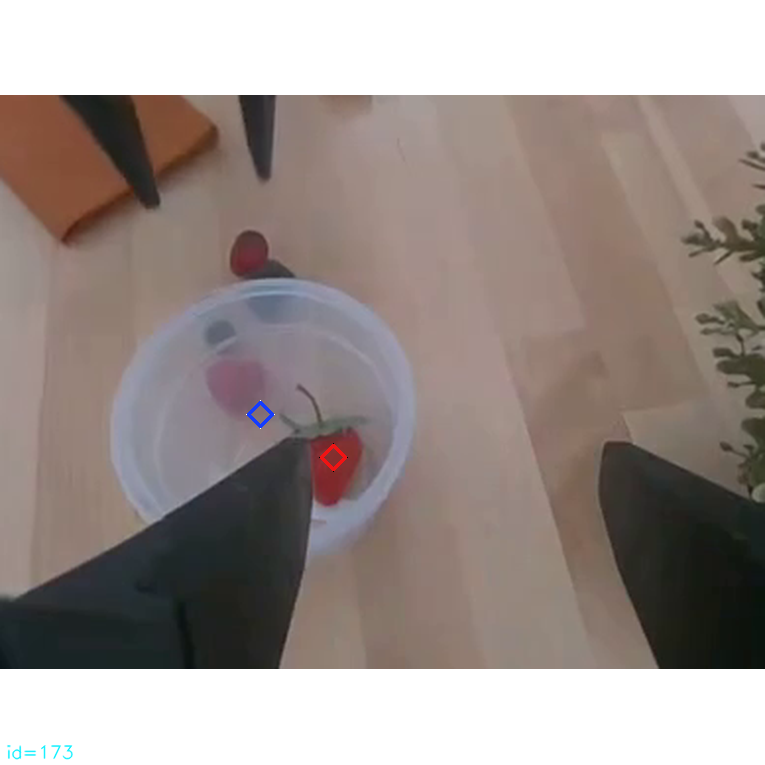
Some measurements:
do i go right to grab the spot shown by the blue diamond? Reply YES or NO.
NO

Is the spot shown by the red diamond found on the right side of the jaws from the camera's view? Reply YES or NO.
NO

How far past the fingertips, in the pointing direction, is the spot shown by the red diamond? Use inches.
6.1 inches

